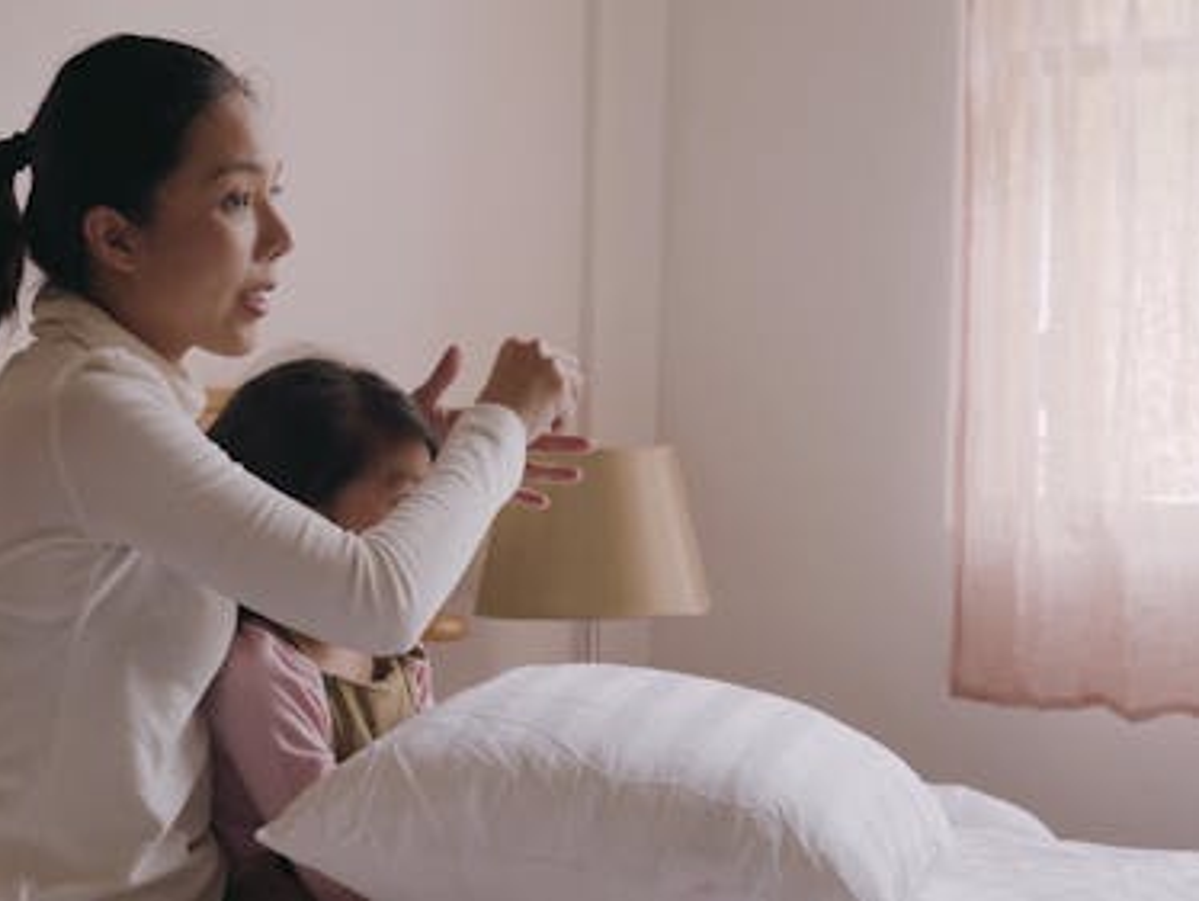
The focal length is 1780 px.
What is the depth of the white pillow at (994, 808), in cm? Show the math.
Endpoints: (931, 785), (1057, 839)
True size ≈ 14.4 cm
Size in pixels = √((1057 - 931)² + (839 - 785)²) = 137 px
Depth = focal length · true size / size in pixels = 1780 · 14.4 / 137 = 187.1 cm
